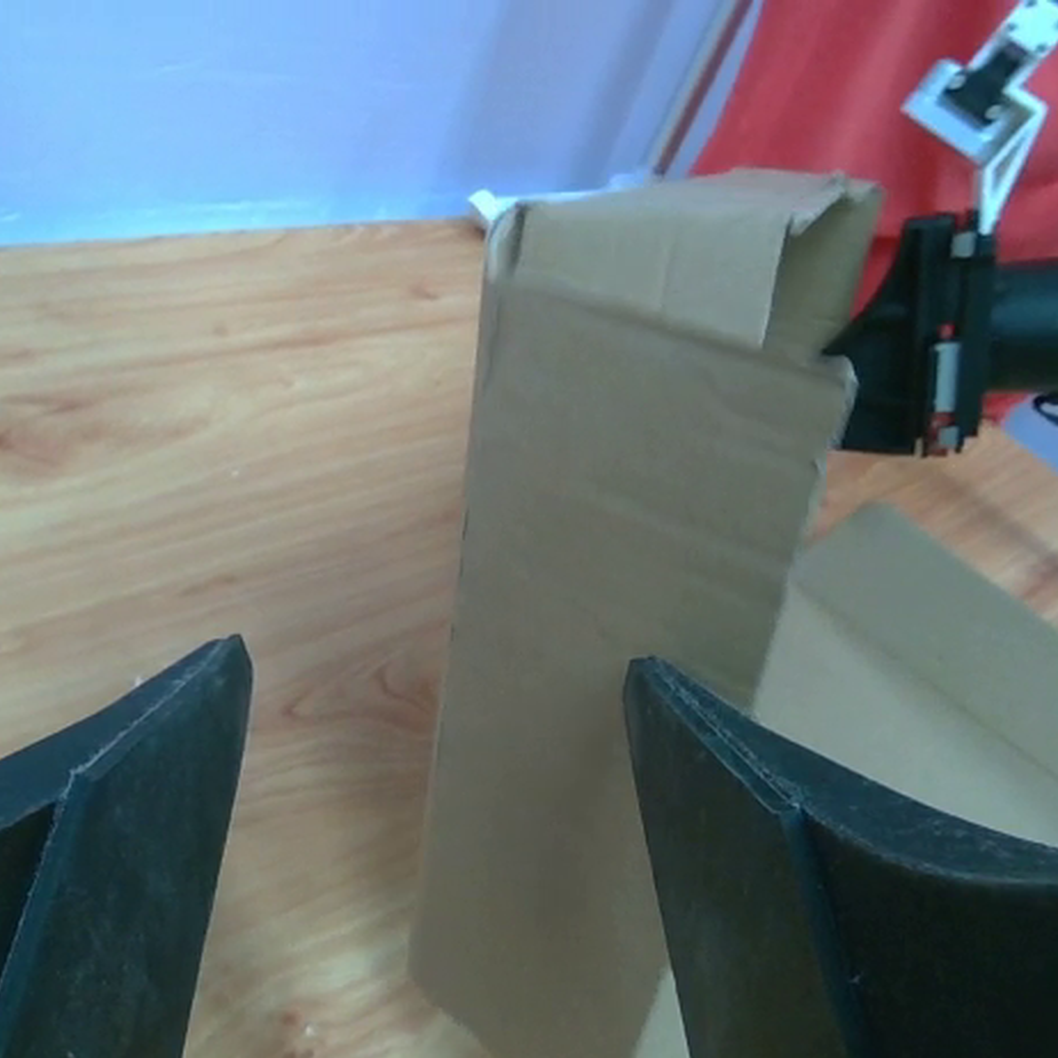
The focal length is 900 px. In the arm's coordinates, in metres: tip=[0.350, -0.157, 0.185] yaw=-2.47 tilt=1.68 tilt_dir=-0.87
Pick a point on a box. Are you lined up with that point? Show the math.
Box: at (660, 399)
Spot straight below the gripper: (282, 1025)
Offset right in the image: about 0.025 m
Offset up in the image: about 0.026 m
Image right, in the arm's axes = (cos(yaw), sin(yaw)) = (cos(-2.47), sin(-2.47)) = (-0.783, -0.622)
Image up, in the arm's axes = (-sin(yaw), cos(yaw)) = (0.622, -0.783)
Move = offset right * image right + offset up * image up = 0.025 * (-0.783, -0.622) + 0.026 * (0.622, -0.783) = (-0.003, -0.036) m
New position = tip + move = (0.350, -0.157) + (-0.003, -0.036) = (0.347, -0.193) m
Length of the move = sqrt((-0.003)^2 + (-0.036)^2) = 0.036 m
Lined up (within 0.02 m)? 0.036 >= 0.02, so no
